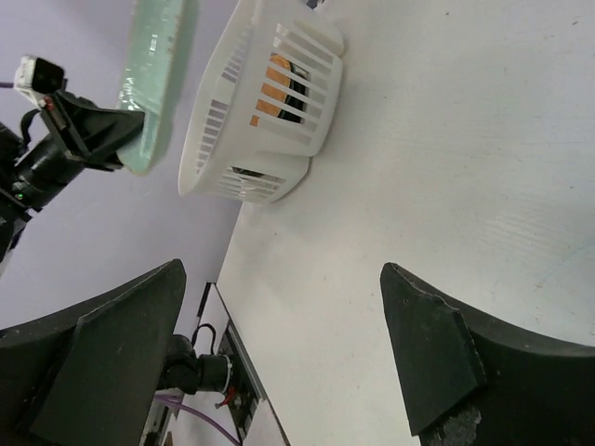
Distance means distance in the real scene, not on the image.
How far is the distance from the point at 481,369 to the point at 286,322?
1.590 ft

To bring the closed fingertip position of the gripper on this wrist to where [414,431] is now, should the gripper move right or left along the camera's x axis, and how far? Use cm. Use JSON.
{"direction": "right", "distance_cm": 4.1}

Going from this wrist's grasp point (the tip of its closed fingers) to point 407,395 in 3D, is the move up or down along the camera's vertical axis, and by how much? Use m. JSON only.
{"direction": "down", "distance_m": 0.036}

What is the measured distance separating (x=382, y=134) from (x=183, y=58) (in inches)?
9.21

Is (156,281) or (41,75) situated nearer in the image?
(156,281)

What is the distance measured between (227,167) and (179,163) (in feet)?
1.176

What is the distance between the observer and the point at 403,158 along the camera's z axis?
1.283 ft

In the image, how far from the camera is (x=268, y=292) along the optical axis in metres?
0.622

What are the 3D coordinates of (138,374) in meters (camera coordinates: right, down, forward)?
(-0.047, 0.043, 0.106)

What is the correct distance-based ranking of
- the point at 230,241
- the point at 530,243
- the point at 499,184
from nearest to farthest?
the point at 530,243, the point at 499,184, the point at 230,241

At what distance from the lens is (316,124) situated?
0.537 meters

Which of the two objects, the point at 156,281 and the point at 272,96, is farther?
the point at 272,96

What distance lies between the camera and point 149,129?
15.01 inches

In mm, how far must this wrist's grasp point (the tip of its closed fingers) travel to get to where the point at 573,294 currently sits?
189

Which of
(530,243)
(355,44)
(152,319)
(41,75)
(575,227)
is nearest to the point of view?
(152,319)

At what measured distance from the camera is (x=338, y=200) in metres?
0.488

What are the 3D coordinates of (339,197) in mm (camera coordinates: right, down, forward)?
(56, -42, 487)

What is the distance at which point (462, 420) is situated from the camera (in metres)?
0.077

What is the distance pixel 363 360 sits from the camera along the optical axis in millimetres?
372

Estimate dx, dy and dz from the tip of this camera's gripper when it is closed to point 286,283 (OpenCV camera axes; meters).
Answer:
(-0.011, 0.069, 0.419)

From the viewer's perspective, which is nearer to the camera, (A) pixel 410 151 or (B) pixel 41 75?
(A) pixel 410 151

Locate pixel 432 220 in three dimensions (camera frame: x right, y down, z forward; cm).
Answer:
(12.4, -0.7, 33.4)

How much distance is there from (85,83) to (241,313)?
0.564 meters

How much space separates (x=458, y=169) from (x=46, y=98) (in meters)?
0.459

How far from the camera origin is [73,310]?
3.61 inches

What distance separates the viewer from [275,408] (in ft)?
1.653

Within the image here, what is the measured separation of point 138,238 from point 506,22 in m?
0.799
